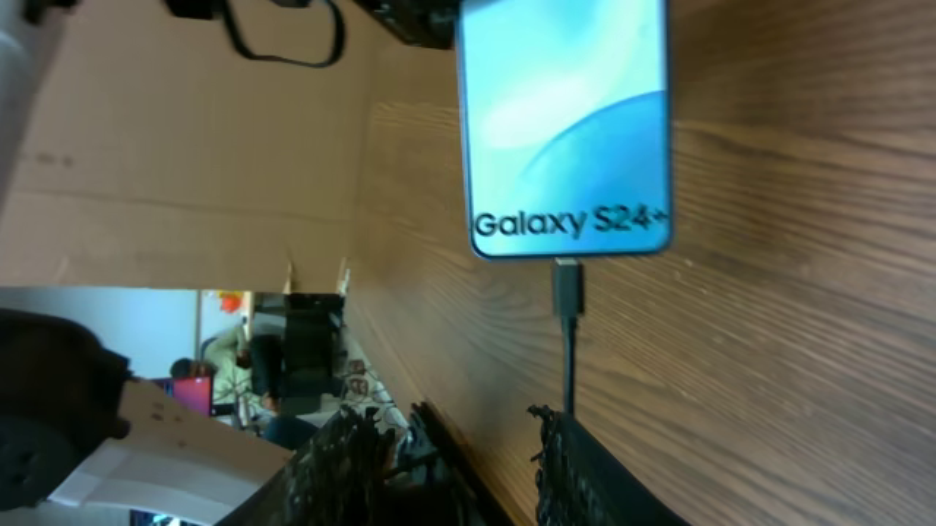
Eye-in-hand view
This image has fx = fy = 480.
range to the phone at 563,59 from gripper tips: 13.4 centimeters
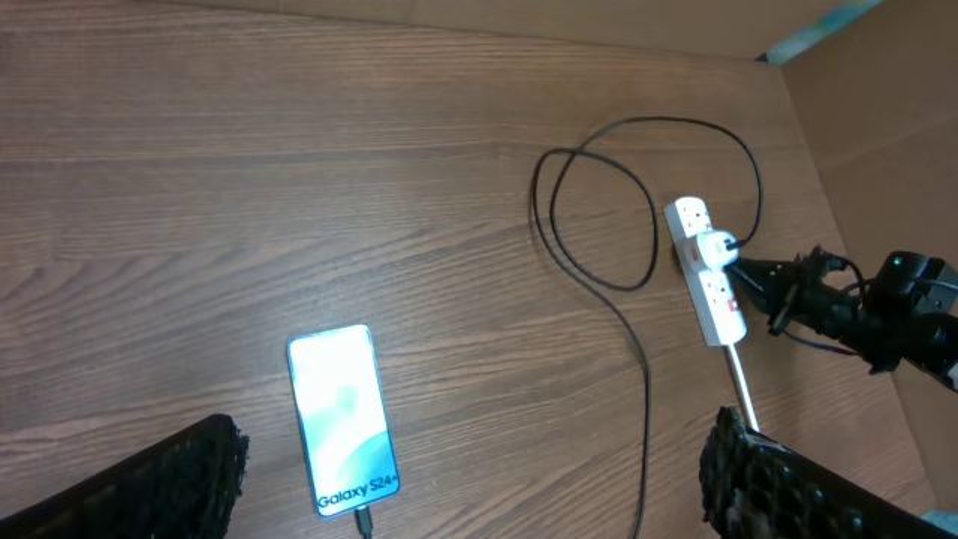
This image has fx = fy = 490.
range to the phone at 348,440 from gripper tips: 38.2 centimeters
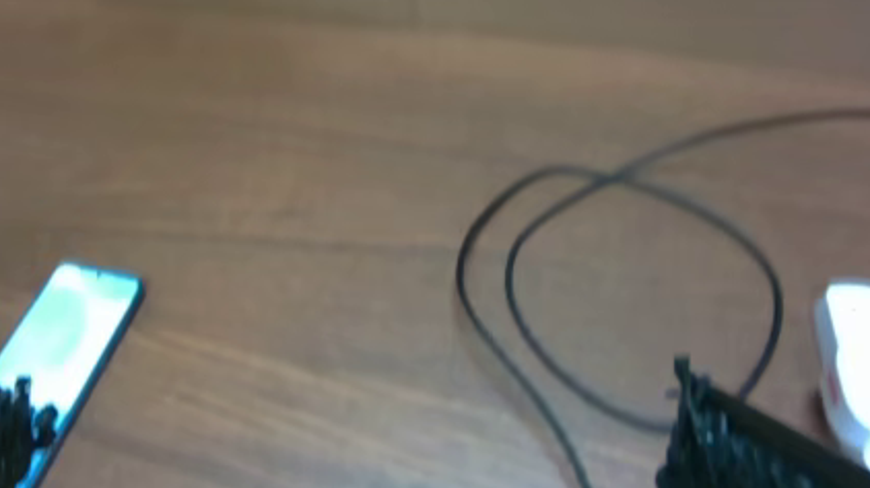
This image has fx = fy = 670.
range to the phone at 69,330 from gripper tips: 42.5 centimeters
